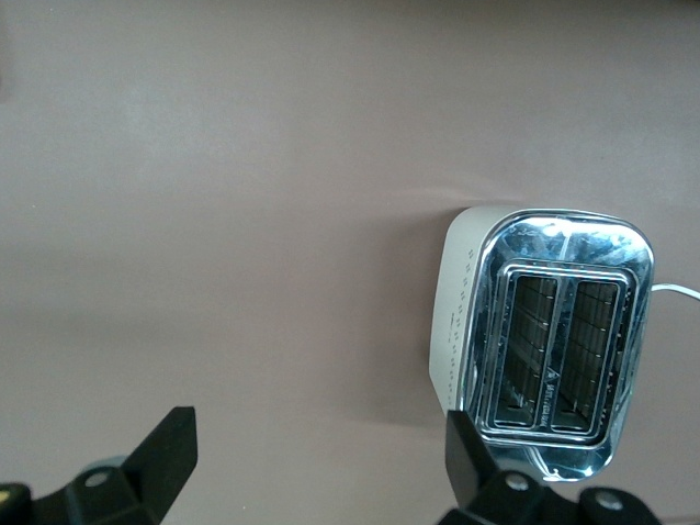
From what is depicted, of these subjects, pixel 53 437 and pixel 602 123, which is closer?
pixel 602 123

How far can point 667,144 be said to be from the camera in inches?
20.00

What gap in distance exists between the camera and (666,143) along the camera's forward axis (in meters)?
0.508

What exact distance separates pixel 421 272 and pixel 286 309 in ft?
0.590

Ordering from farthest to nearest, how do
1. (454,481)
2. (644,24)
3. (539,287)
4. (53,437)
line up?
1. (53,437)
2. (644,24)
3. (539,287)
4. (454,481)

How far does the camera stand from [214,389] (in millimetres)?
571

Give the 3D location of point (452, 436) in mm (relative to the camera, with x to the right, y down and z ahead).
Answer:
(34, 57, 139)

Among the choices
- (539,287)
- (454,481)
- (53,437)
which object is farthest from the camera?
(53,437)

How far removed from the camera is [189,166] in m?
0.527

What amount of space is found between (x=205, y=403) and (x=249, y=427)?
6.8cm

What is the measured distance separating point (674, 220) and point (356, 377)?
44.8 cm

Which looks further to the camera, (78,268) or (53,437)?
(53,437)

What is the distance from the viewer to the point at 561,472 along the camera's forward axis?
1.238ft

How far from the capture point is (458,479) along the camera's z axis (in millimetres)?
130

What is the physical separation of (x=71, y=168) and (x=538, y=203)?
1.917 ft

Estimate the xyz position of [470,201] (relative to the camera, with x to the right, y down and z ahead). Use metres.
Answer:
(0.149, -0.075, 0.525)

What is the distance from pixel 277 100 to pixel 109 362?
41.1cm

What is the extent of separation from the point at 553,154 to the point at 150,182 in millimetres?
499

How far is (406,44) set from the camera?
49.9 cm

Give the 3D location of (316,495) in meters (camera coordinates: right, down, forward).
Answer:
(-0.047, 0.328, 0.592)

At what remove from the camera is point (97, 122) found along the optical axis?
0.521 meters

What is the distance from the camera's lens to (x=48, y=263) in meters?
0.550

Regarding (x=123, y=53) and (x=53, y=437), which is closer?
(x=123, y=53)
